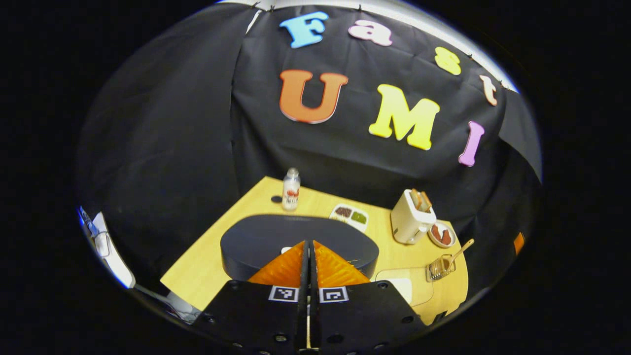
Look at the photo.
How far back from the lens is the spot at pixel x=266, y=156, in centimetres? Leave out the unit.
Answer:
81.1
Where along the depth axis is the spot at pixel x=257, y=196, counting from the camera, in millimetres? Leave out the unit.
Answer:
623
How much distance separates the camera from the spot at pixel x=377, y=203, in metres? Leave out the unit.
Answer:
0.797
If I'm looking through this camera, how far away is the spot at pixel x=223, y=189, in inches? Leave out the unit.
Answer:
32.2
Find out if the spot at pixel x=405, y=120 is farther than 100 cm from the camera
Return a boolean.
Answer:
false
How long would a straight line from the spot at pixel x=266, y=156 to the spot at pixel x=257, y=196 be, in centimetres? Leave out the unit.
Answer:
29.3
